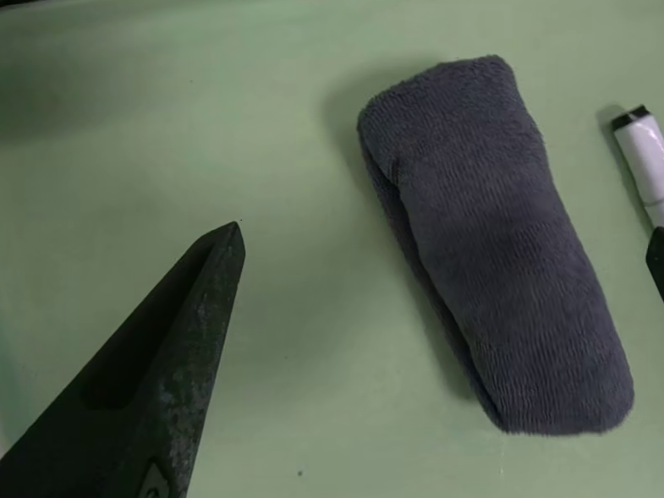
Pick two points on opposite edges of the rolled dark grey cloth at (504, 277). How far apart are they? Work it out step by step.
Physical size ≈ 12.1 cm
Opposite edges: (422, 72), (567, 435)
Apparent size = sqrt((567 - 422)^2 + (435 - 72)^2) = 391 px
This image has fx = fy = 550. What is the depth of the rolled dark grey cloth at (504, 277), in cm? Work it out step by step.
Distance = focal length * physical size / apparent size = 550 * 12.1 / 391 = 17.0 cm
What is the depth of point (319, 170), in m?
0.203
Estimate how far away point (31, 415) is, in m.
0.188
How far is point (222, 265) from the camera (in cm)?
10.9
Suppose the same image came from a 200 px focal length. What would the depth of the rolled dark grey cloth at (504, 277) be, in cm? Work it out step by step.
Distance = focal length * physical size / apparent size = 200 * 12.1 / 391 = 6.2 cm
